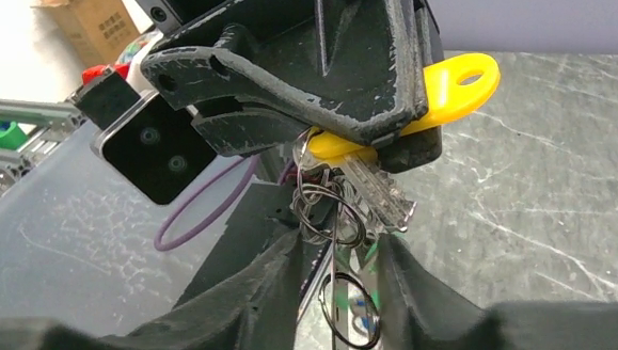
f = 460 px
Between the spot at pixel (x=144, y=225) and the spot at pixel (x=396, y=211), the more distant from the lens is the spot at pixel (x=144, y=225).
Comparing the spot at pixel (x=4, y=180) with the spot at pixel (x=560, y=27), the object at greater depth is the spot at pixel (x=4, y=180).
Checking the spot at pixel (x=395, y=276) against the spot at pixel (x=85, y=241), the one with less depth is the spot at pixel (x=395, y=276).
